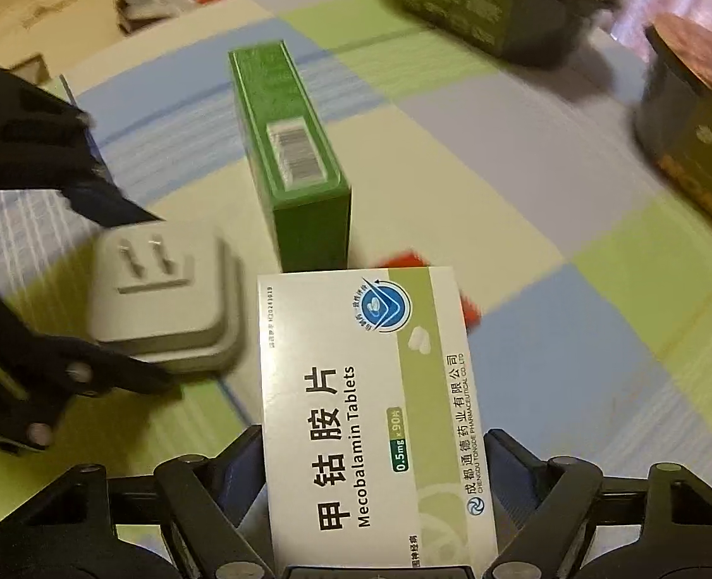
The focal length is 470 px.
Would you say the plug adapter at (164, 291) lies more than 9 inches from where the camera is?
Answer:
No.
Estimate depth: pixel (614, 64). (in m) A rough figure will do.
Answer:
0.35 metres.
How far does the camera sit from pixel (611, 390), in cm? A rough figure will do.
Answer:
19 centimetres.
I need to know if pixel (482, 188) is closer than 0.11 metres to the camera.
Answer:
No.
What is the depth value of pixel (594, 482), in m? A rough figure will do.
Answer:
0.08 metres.
